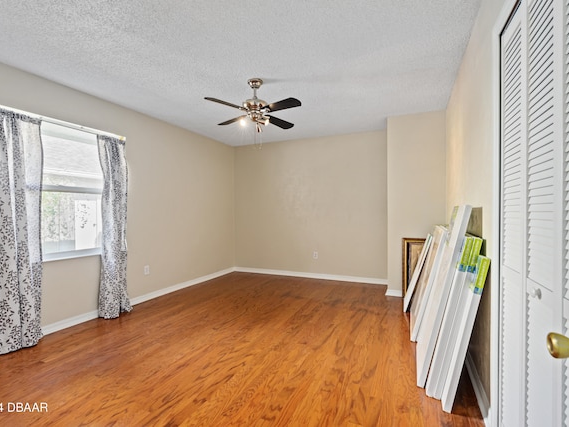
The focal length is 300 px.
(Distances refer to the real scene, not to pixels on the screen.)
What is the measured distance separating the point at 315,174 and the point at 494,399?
422 centimetres

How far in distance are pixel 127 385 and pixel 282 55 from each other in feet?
9.10

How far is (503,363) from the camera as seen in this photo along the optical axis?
1.44m

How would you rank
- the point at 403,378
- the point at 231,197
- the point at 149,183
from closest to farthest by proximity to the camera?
the point at 403,378 → the point at 149,183 → the point at 231,197

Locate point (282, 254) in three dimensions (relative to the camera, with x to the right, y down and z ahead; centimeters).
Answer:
(-4, 78, 571)

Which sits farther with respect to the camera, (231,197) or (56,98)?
(231,197)

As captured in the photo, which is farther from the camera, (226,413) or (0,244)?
(0,244)

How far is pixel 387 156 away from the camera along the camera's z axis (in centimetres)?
440

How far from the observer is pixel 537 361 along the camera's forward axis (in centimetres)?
102

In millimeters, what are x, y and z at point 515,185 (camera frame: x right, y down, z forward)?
(1029, -125, 1322)

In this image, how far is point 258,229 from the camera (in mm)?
5907

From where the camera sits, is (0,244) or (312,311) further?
(312,311)

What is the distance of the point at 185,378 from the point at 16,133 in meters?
2.61

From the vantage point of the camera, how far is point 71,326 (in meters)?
3.20

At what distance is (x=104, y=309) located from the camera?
3438 mm

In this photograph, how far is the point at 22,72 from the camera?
2814 millimetres

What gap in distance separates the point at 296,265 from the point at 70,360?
12.1 ft

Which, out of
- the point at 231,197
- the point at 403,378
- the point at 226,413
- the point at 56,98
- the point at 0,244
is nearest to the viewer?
the point at 226,413

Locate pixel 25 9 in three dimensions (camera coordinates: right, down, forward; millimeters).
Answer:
(-1681, -1326, 1956)

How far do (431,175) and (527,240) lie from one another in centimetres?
305

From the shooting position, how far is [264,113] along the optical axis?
2.91 metres

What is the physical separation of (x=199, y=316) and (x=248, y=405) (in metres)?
1.79

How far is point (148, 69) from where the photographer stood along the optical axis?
2.76 meters
